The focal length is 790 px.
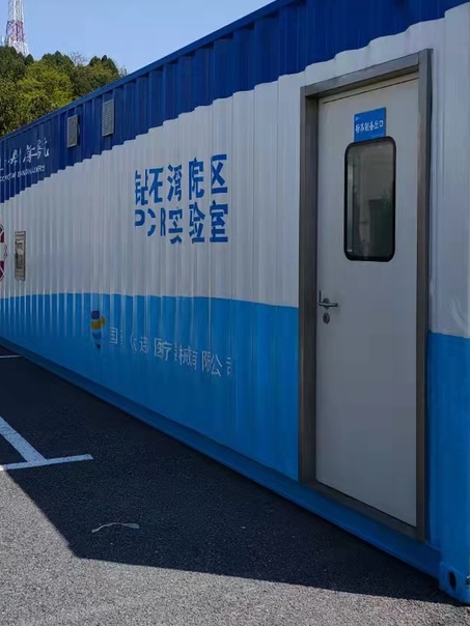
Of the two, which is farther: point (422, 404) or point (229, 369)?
point (229, 369)

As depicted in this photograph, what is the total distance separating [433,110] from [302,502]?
7.64 feet

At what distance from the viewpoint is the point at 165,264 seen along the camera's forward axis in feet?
21.1

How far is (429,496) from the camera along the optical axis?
3695 mm

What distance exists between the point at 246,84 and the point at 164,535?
9.37 feet

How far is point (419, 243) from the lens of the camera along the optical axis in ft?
11.9

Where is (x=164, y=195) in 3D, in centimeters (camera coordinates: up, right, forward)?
(96, -57, 637)

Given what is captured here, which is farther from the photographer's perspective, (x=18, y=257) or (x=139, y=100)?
(x=18, y=257)

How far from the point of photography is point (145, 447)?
5995 millimetres

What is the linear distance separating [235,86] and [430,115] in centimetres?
207

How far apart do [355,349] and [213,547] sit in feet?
4.15

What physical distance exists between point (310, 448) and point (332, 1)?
8.43 feet

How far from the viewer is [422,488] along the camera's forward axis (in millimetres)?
3706

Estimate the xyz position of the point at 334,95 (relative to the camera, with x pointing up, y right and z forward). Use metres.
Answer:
(1.22, 0.56, 4.36)

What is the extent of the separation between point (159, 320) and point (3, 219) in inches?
225

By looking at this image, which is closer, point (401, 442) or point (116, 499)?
point (401, 442)

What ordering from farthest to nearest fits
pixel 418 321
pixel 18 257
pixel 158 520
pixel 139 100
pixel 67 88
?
pixel 67 88, pixel 18 257, pixel 139 100, pixel 158 520, pixel 418 321

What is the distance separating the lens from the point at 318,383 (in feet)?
15.2

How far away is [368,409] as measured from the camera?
13.8 feet

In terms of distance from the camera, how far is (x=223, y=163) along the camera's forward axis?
5462mm

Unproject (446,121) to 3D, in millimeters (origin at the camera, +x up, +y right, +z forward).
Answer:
(848, 938, 3425)

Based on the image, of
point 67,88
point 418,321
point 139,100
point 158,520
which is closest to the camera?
point 418,321

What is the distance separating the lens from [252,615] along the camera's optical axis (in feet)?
11.1
